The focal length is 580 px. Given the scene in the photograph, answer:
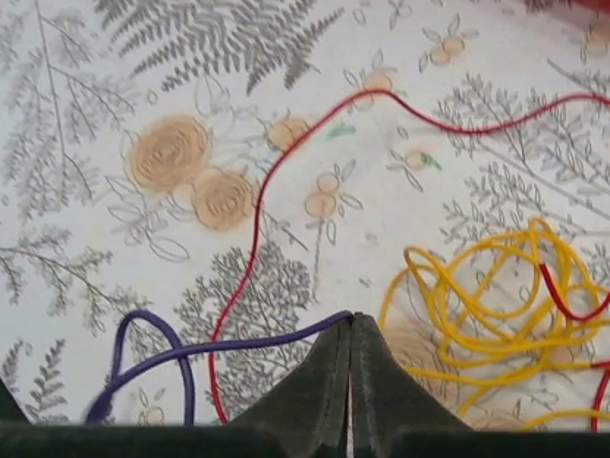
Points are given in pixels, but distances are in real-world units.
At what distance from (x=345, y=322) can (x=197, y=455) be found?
108 millimetres

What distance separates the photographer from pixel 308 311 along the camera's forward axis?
214 mm

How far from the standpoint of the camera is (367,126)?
24.2 cm

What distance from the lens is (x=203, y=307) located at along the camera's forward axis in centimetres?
22.8

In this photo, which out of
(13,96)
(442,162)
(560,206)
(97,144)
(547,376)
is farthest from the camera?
(13,96)

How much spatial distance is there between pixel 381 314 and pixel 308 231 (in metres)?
0.046

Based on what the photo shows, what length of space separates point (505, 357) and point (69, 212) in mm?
198

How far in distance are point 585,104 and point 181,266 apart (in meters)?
0.173

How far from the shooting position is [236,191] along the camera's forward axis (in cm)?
24.7

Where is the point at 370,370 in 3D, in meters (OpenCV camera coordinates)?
(0.012, 0.025, 0.101)

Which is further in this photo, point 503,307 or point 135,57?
point 135,57

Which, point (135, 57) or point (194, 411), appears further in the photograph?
point (135, 57)

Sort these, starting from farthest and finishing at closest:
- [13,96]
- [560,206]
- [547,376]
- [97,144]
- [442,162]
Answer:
[13,96], [97,144], [442,162], [560,206], [547,376]

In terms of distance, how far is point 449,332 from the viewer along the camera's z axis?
189 millimetres

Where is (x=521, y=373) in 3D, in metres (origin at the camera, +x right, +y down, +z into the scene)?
(0.070, 0.047, 0.180)

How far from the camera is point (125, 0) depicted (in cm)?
32.3

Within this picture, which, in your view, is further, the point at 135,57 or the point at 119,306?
the point at 135,57

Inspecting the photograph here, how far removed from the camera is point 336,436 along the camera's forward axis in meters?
0.073

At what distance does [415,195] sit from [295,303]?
0.062m

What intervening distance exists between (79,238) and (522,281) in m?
0.187

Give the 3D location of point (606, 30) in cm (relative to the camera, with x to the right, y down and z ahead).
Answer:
(12.3, -8.2, 22.8)

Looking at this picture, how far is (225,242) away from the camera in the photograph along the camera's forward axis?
238 millimetres

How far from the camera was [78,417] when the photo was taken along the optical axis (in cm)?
22.4
